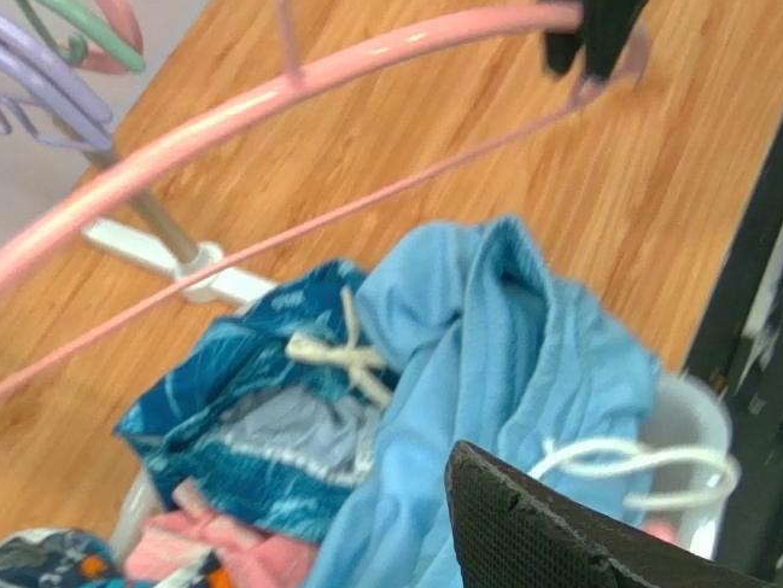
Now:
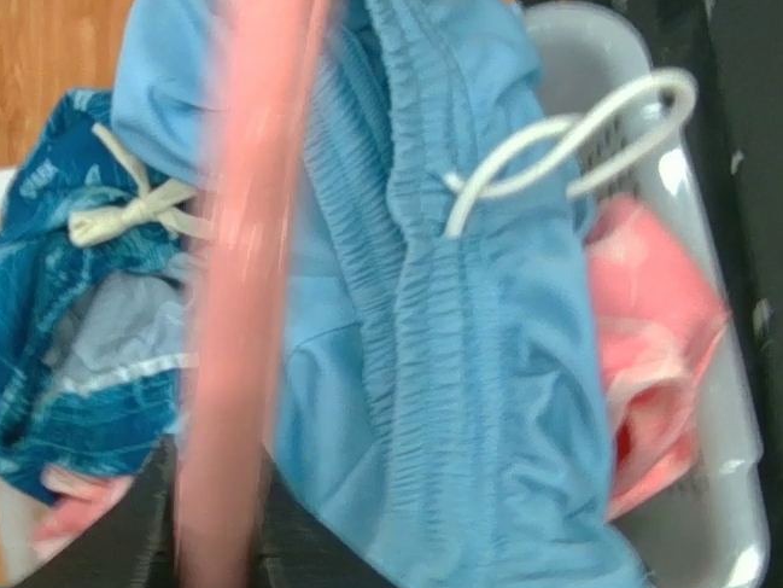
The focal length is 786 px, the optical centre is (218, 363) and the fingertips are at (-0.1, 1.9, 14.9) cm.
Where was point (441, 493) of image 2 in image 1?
out of view
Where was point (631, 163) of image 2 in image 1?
[680, 505]
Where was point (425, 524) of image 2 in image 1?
out of view
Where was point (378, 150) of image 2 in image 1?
[511, 402]
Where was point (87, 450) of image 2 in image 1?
[215, 485]
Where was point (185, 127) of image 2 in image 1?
[400, 323]
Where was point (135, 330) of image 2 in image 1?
[292, 429]
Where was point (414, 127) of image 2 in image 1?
[539, 400]
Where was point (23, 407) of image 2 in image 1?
[192, 434]
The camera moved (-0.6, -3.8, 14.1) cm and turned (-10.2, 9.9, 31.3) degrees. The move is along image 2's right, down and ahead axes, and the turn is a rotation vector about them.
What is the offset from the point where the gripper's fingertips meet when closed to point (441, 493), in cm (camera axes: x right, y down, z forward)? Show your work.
Same point in image 1: out of view, so can't triangulate
Depth: about 29.1 cm
Right of the camera = (x - centre x) * depth / focal length = (441 - 218) * 29.1 / 786 = 8.3 cm
Down from the camera = (y - centre y) * depth / focal length = (493 - 363) * 29.1 / 786 = 4.8 cm
Offset = (right, down, depth) - fingertips = (8.3, 4.8, 29.1) - (-0.1, 1.9, 14.9) = (8.4, 2.9, 14.2) cm
Is that point where the fingertips would close? no
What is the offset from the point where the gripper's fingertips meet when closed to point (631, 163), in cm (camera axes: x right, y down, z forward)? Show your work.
Same point in image 1: (680, 505)
Lens distortion: small
With the camera's turn undone = (680, 505) rotated by (10.2, -9.9, -31.3) degrees = (491, 158)
Parallax in x = 491 - 631 = -140 px
Pixels from centre = 491 - 218 = 273 px
Depth = (focal length * move right - pixels from centre * move ahead) / parallax = (786 * (-0.6) - 273 * 14.1) / (-140) = (-471.6 - 3849.3) / (-140) = -4320.9 / (-140) = 30.9 cm
Right of the camera: about 16.4 cm
Down from the camera: about -8.0 cm
Offset = (right, down, depth) - fingertips = (16.4, -8.0, 30.9) - (-0.1, 1.9, 14.9) = (16.5, -9.9, 16.0) cm
Is that point where the fingertips would close? no
